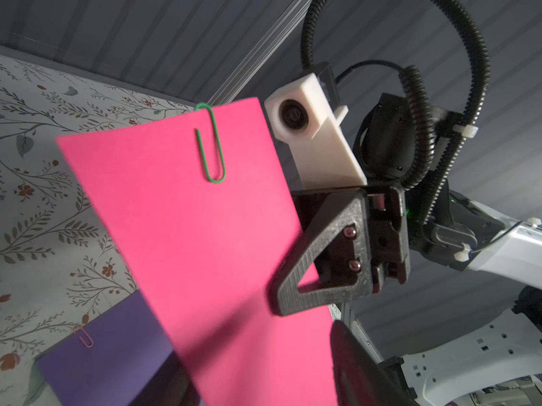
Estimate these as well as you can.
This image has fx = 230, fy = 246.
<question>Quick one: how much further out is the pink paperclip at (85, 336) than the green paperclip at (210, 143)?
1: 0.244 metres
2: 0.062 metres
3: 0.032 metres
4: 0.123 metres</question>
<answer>4</answer>
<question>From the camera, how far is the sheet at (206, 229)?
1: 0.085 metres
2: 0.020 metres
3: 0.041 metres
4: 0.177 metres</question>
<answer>1</answer>
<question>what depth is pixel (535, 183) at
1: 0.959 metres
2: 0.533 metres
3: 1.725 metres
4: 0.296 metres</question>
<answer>2</answer>
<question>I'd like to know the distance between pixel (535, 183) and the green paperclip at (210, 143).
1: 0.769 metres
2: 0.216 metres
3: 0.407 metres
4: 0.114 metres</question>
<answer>1</answer>
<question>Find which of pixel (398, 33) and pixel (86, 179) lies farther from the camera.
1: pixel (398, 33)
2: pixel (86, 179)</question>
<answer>1</answer>
